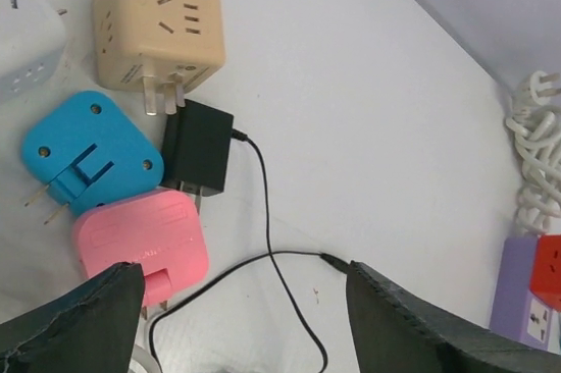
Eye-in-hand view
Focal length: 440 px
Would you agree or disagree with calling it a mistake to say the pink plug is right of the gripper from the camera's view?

Agree

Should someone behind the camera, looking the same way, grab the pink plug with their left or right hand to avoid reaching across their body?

Left

